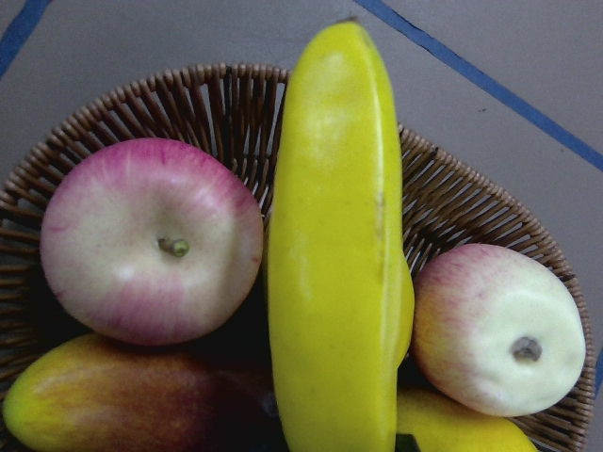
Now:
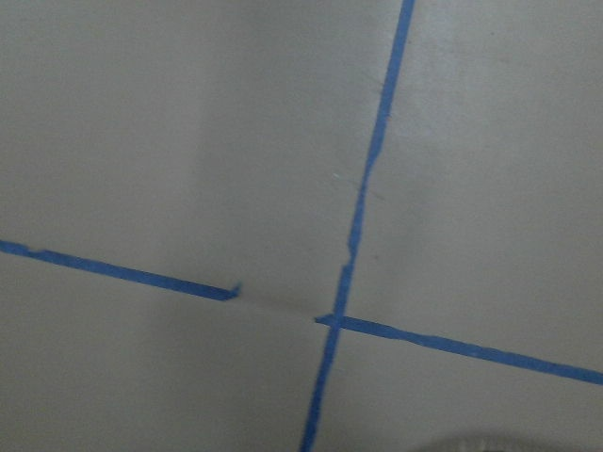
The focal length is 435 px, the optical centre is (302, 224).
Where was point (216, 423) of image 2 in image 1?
out of view
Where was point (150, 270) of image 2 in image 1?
out of view
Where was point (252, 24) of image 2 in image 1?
out of view
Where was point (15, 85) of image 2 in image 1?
out of view
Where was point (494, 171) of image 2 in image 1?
out of view
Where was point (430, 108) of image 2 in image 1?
out of view
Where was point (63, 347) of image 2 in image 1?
out of view
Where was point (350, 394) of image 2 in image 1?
out of view
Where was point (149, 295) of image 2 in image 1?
out of view
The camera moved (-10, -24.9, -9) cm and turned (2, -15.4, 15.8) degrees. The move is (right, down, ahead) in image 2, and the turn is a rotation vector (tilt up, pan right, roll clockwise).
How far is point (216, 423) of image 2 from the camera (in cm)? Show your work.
In image 1: out of view, so can't triangulate
Depth ≈ 34.9 cm
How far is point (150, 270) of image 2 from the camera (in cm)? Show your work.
In image 1: out of view, so can't triangulate
Depth ≈ 36.4 cm
